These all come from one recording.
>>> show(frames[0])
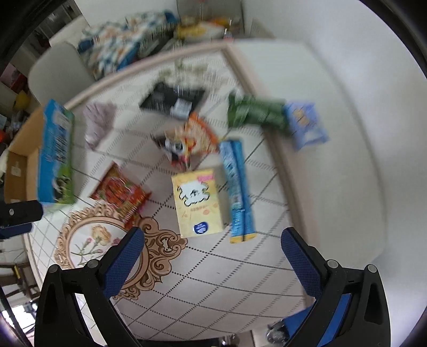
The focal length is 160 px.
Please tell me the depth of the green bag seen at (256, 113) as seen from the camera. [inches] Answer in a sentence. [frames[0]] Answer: The green bag seen at (256, 113) has a depth from the camera of 9.7 in.
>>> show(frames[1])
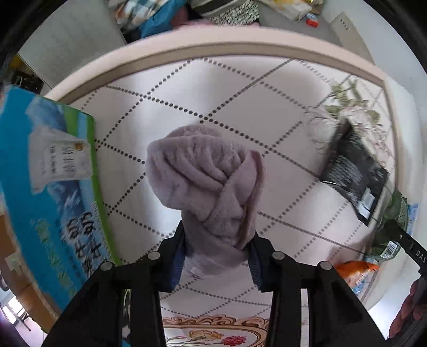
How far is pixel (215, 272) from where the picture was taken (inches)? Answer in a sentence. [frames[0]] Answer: The camera is separated from pixel (215, 272) by 9.8 in.
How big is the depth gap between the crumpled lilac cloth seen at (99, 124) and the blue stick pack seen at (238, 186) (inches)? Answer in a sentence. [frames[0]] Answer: Taking the blue stick pack seen at (238, 186) as the reference, the crumpled lilac cloth seen at (99, 124) is farther away by 1.6 in.
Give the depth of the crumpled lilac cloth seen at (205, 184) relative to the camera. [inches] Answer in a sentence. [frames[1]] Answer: The estimated depth of the crumpled lilac cloth seen at (205, 184) from the camera is 3.2 in.
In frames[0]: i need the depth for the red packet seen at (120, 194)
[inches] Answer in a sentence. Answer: The red packet seen at (120, 194) has a depth from the camera of 9.7 in.
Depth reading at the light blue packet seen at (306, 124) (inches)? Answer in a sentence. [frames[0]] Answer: The light blue packet seen at (306, 124) lies at roughly 10.0 in from the camera.
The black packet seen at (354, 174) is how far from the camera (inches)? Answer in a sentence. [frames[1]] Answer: In camera coordinates, the black packet seen at (354, 174) has a depth of 4.6 in.
